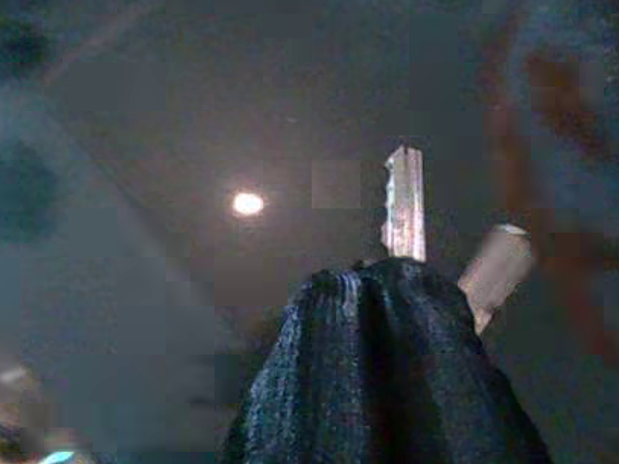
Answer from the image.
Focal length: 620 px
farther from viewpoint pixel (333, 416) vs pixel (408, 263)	pixel (408, 263)
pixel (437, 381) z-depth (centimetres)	7.0
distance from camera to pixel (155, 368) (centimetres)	11.2
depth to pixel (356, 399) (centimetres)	6.4
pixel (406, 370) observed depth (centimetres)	7.0
